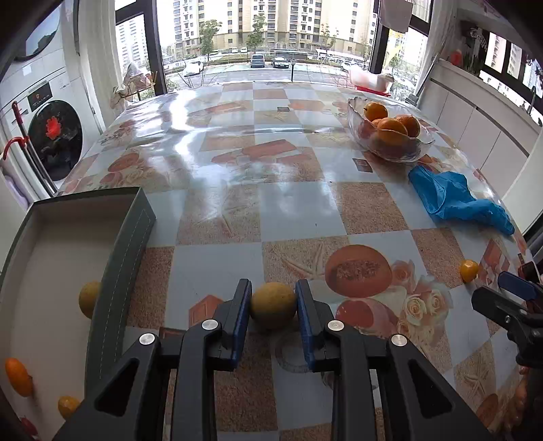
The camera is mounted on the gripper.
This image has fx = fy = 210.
<question>Can you tell how far pixel (337,312) is from the camera?
[a] 12.2 centimetres
[b] 1.4 centimetres
[c] 5.9 centimetres
[d] 2.9 centimetres</question>
<answer>[a] 12.2 centimetres</answer>
<question>Can you tell me whether pixel (349,215) or pixel (233,90) is closer to the camera?
[a] pixel (349,215)
[b] pixel (233,90)</question>
<answer>[a] pixel (349,215)</answer>
<question>What's the distance to pixel (340,274) from the camera position?
[a] 6.2 centimetres
[b] 13.8 centimetres
[c] 9.2 centimetres
[d] 20.7 centimetres</question>
<answer>[b] 13.8 centimetres</answer>
<question>Compared with pixel (98,196), is pixel (187,107) closer to the camera?
[a] No
[b] Yes</question>
<answer>[a] No</answer>
<question>If I drew a straight line from pixel (340,274) to pixel (187,107), how long would it be?
[a] 57.6 centimetres
[b] 38.9 centimetres</question>
<answer>[b] 38.9 centimetres</answer>
<question>What is the depth value of pixel (192,244)?
[a] 7.4 centimetres
[b] 15.0 centimetres</question>
<answer>[b] 15.0 centimetres</answer>
<question>How far is pixel (98,196) from pixel (233,90)?
[a] 75.5 centimetres
[b] 37.8 centimetres
[c] 9.4 centimetres
[d] 18.9 centimetres</question>
<answer>[b] 37.8 centimetres</answer>
